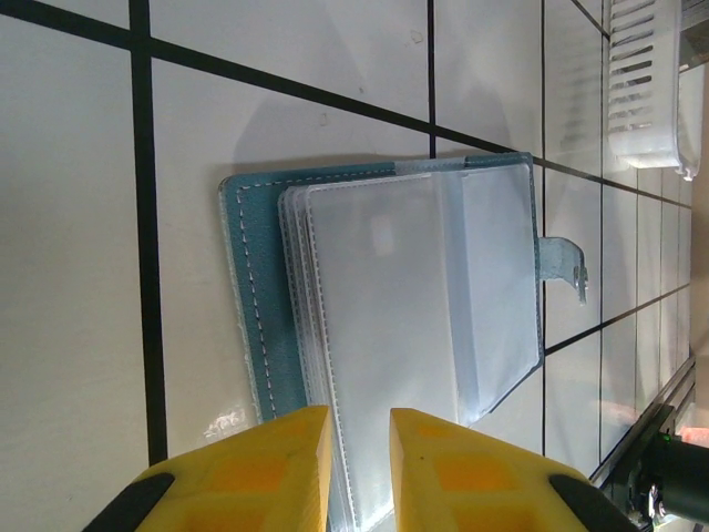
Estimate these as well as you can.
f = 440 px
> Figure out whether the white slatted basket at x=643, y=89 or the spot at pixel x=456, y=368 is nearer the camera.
spot at pixel x=456, y=368
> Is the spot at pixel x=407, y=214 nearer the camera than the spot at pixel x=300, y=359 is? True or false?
False
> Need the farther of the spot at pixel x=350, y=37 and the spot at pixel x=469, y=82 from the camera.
spot at pixel x=469, y=82
